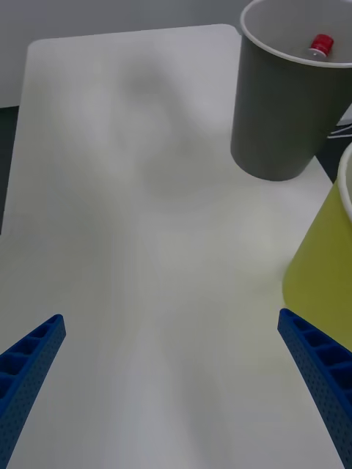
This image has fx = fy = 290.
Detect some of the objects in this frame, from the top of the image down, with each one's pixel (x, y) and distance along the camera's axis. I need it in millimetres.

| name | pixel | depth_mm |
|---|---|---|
| bottle with red cap | [320, 47] | 457 |
| gray bucket | [287, 105] | 396 |
| yellow bucket | [317, 286] | 315 |

